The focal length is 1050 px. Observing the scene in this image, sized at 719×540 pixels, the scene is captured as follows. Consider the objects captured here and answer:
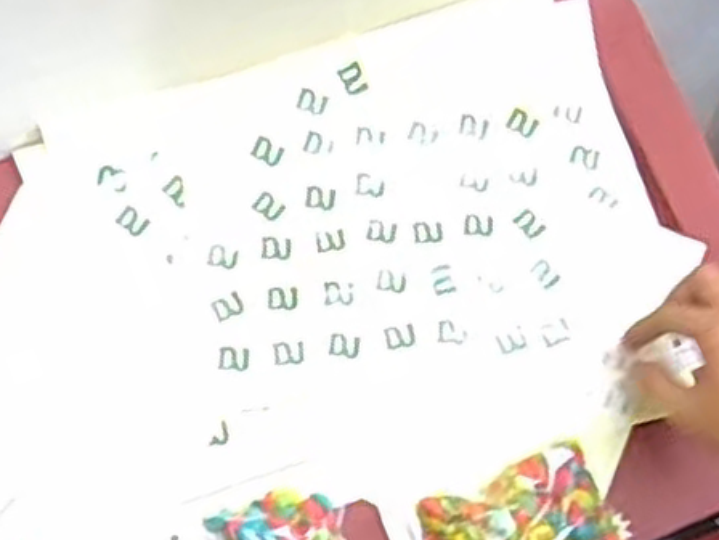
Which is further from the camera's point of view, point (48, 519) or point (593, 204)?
point (593, 204)

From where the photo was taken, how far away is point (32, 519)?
0.549m

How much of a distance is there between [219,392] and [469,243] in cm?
16.5

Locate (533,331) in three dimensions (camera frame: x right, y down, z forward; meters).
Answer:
(0.098, 0.035, 0.587)

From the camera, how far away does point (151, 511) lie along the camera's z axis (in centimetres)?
56.2

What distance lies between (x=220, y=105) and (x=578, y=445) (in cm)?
28.0

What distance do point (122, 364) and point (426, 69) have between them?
0.244m

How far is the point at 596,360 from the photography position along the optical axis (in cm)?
57.8

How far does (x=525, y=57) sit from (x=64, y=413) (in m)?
0.335

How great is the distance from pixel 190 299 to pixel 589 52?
0.920ft

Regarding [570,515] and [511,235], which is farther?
[511,235]

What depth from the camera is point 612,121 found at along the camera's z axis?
2.060 feet

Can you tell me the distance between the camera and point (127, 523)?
0.559 metres

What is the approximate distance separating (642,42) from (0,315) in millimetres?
405

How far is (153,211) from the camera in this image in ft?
1.994

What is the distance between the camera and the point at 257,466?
563 millimetres

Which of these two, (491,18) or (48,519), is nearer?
(48,519)

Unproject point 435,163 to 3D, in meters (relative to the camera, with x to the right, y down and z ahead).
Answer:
(0.045, -0.062, 0.615)

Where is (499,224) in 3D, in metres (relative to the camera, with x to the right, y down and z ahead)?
(0.082, -0.026, 0.607)

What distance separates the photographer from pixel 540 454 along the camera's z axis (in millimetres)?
551

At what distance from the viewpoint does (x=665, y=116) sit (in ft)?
2.006
